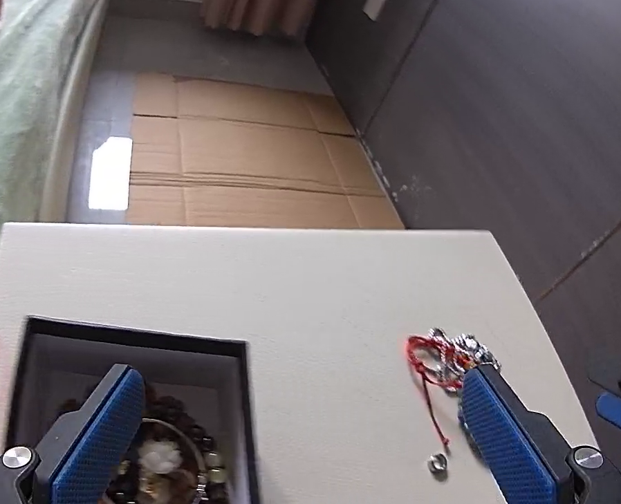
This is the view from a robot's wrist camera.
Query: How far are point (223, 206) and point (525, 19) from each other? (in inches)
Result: 30.9in.
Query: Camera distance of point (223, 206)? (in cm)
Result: 94.3cm.
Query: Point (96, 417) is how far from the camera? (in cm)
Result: 8.4cm.
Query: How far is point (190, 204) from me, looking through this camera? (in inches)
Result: 35.9in.
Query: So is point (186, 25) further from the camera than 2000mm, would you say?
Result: Nope.
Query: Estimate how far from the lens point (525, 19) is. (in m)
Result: 0.709m.
